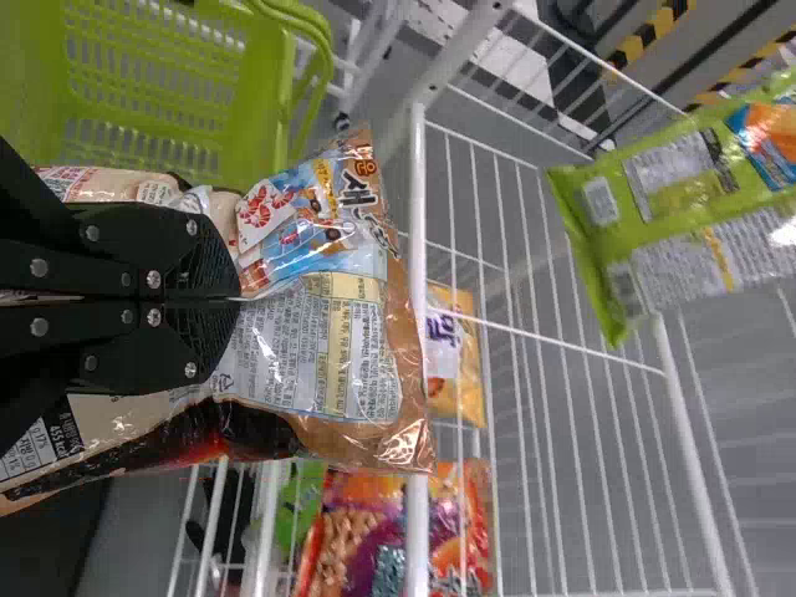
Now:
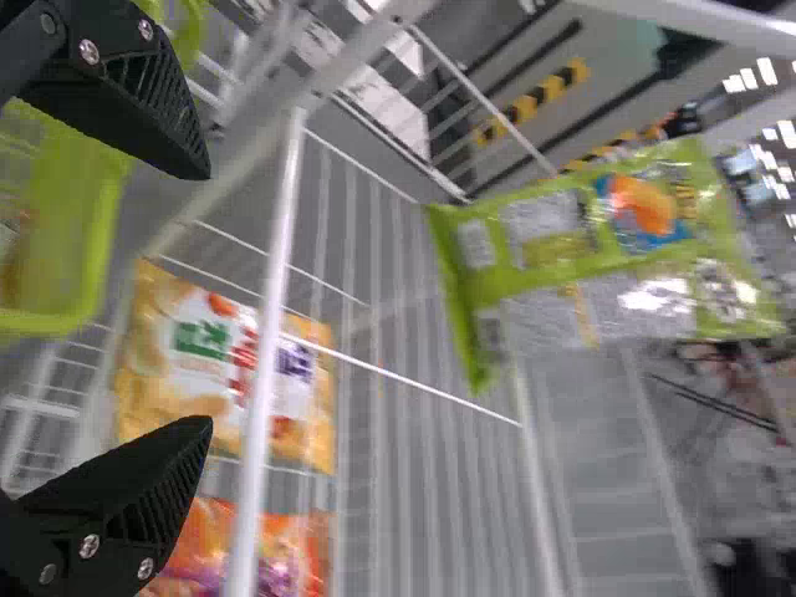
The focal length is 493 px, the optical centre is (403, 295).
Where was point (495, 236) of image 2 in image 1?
[620, 191]
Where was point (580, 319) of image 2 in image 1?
[718, 263]
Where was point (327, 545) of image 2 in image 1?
[485, 489]
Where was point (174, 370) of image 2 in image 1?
hidden
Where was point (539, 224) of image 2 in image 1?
[666, 172]
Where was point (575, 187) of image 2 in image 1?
[703, 127]
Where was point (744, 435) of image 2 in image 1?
out of view
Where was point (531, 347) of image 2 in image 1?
[666, 297]
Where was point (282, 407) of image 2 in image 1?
[436, 369]
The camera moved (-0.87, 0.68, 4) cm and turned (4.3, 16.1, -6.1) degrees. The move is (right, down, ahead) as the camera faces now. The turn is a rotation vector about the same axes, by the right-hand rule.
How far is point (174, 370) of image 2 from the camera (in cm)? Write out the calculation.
In image 1: hidden, so can't triangulate
Depth ≈ 42.4 cm
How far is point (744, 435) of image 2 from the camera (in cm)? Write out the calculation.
In image 1: out of view, so can't triangulate
Depth ≈ 408.8 cm
